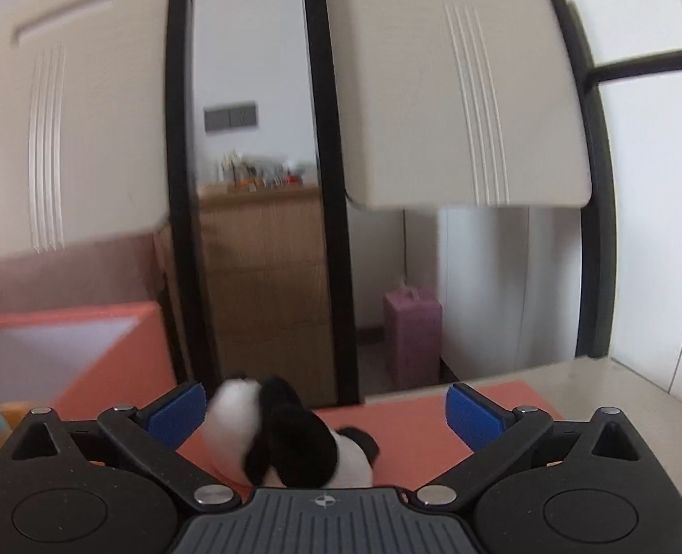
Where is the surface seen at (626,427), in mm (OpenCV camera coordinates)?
(77, 38, 73)

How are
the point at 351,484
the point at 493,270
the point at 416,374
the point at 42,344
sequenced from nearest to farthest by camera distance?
1. the point at 351,484
2. the point at 42,344
3. the point at 493,270
4. the point at 416,374

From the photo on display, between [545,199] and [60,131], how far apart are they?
498 millimetres

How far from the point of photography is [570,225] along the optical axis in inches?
17.69

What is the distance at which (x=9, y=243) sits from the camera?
281 mm

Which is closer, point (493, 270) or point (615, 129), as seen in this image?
point (615, 129)

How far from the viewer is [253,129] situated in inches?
43.47

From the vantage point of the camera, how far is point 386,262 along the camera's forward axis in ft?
4.057

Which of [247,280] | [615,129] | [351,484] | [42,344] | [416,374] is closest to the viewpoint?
[351,484]

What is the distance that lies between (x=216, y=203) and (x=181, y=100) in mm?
456

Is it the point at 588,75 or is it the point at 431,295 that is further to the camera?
the point at 431,295

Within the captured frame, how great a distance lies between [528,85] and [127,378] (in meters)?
0.451

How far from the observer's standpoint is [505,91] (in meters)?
0.327

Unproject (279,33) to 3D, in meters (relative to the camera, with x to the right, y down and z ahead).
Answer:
(-0.190, -0.804, 1.041)

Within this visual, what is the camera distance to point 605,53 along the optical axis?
30.9 centimetres

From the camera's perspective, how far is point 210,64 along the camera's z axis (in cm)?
103.3

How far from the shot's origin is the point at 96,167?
0.291m

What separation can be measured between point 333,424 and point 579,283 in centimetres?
39.4

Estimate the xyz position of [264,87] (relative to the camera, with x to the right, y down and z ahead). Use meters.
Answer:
(-0.236, -0.607, 1.081)

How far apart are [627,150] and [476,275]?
477 millimetres

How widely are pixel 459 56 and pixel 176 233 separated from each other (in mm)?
319

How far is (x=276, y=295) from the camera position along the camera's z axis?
31.83 inches

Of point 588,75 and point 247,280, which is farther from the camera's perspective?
point 247,280
